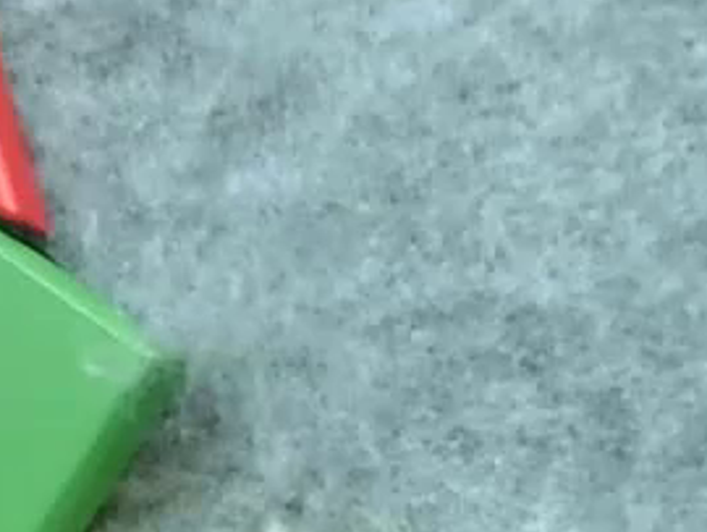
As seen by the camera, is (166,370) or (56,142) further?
(56,142)

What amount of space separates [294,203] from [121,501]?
4.3cm

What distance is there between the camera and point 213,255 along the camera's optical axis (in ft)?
0.494

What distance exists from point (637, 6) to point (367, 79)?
0.111 feet

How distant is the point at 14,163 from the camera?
155 millimetres

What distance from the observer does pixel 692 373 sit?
13.1cm

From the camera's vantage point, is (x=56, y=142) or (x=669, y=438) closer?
(x=669, y=438)

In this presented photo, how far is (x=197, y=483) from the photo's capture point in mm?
144

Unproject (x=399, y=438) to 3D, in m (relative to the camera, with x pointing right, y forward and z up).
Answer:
(0.005, 0.138, -0.020)

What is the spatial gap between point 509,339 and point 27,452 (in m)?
0.059

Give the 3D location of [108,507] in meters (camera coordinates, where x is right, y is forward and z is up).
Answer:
(-0.031, 0.146, -0.030)

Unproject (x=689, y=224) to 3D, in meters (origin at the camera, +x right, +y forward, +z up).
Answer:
(0.039, 0.135, 0.005)

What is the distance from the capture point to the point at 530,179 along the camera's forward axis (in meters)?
0.142

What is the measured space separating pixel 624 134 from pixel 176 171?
57 mm

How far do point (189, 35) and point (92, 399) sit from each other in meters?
0.051

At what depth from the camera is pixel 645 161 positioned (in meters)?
0.139

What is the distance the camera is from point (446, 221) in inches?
5.65

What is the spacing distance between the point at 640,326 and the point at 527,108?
30mm

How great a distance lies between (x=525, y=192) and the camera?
0.142m

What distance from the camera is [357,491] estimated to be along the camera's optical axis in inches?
5.44
